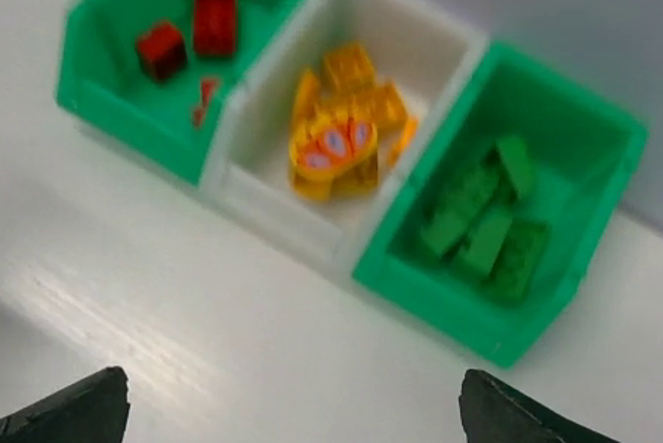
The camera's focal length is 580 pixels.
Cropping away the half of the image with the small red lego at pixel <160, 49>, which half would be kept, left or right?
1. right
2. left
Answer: 1
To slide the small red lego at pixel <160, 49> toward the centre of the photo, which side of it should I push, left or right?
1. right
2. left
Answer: 2
